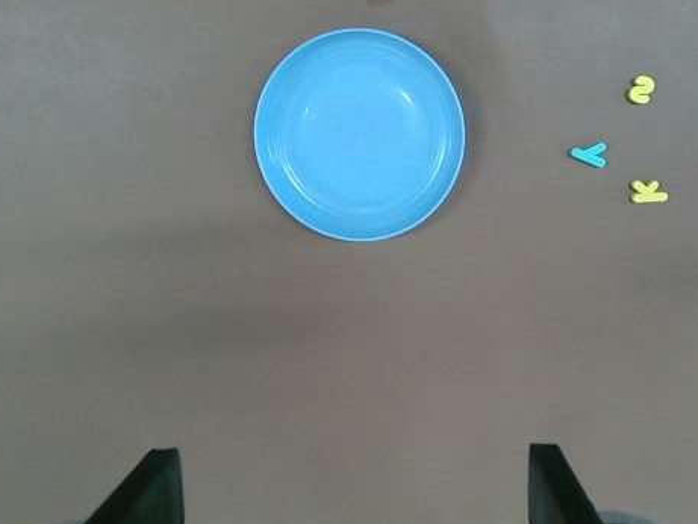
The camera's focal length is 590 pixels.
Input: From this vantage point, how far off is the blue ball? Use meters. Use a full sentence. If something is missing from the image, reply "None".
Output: None
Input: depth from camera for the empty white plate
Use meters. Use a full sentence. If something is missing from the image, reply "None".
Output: None
